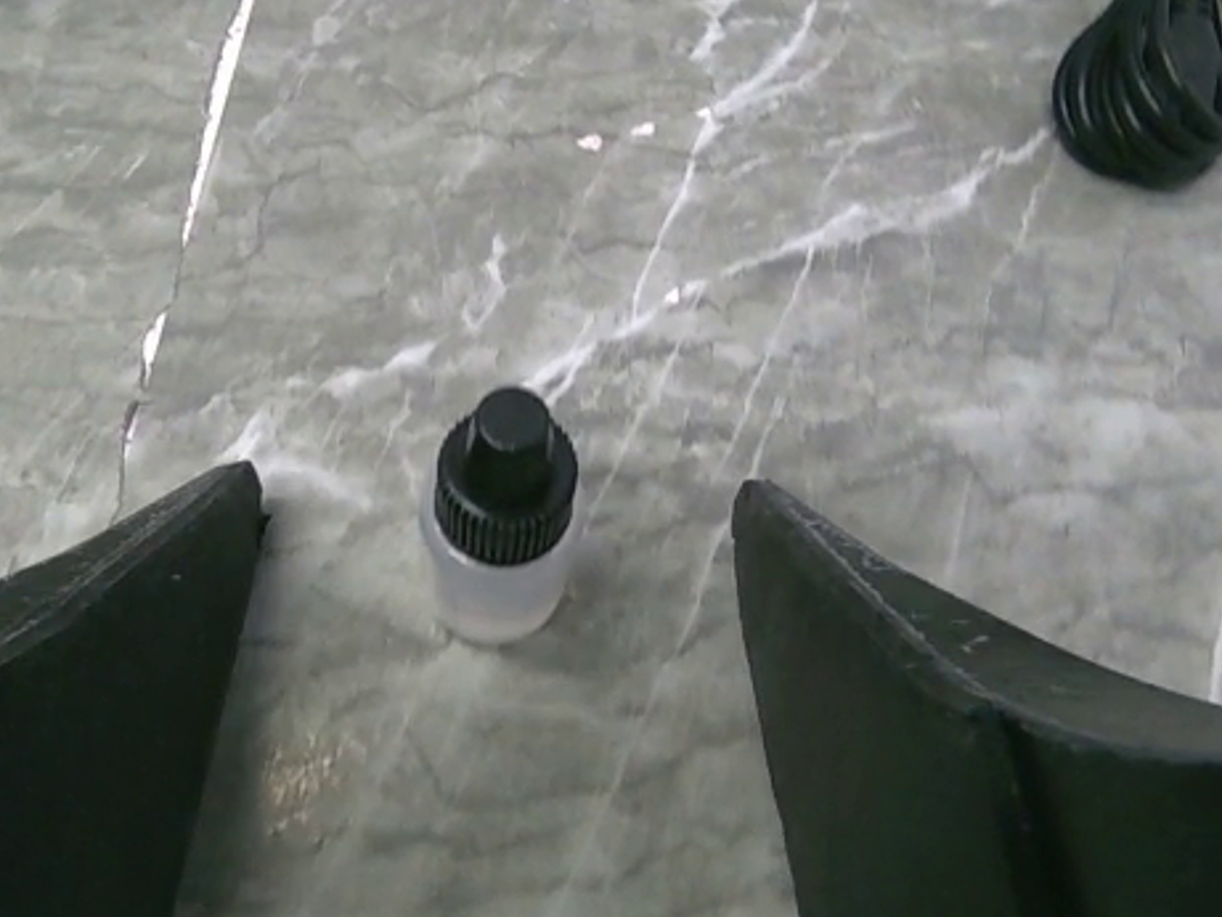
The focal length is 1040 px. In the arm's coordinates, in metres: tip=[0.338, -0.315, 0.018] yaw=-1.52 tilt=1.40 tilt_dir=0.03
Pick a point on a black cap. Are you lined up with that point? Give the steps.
Black cap: pixel (502, 549)
Going straight down, the gripper lands at: (491, 516)
Gap right in the image ≈ -0.001 m
Gap up in the image ≈ -0.019 m
Image right, in the arm's axes = (cos(yaw), sin(yaw)) = (cos(-1.52), sin(-1.52)) = (0.051, -0.999)
Image up, in the arm's axes = (-sin(yaw), cos(yaw)) = (0.999, 0.051)
Move = gap right × image right + gap up × image up = -0.001 × (0.051, -0.999) + (-0.019) × (0.999, 0.051) = (-0.019, 0.000) m
New position = tip + move = (0.338, -0.315) + (-0.019, 0.000) = (0.319, -0.315) m
Length of the move = √((-0.019)² + 0.000²) = 0.019 m
Lined up (within 0.02 m)? 0.019 < 0.02, so yes
